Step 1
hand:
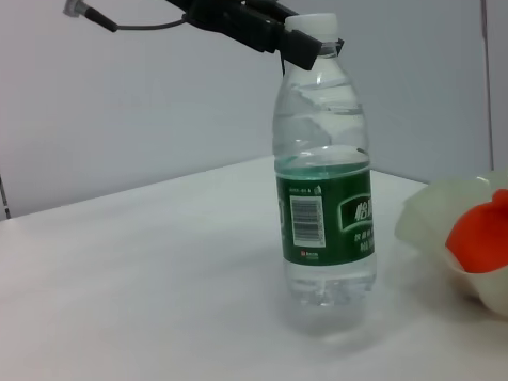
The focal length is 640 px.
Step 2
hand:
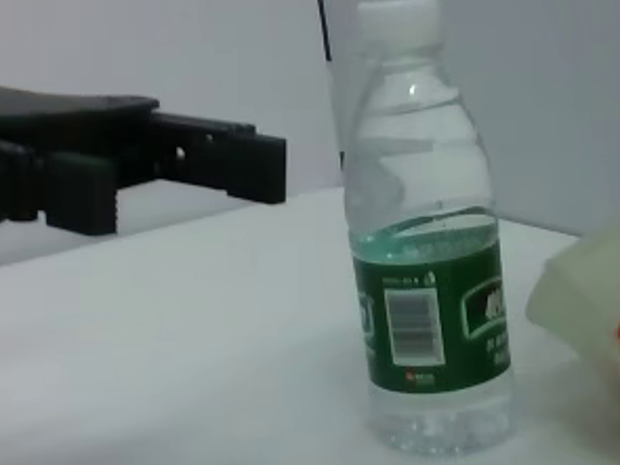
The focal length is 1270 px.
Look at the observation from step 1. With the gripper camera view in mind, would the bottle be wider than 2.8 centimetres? Yes
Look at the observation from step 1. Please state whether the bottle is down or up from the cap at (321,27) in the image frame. Down
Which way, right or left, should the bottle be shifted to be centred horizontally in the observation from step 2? Left
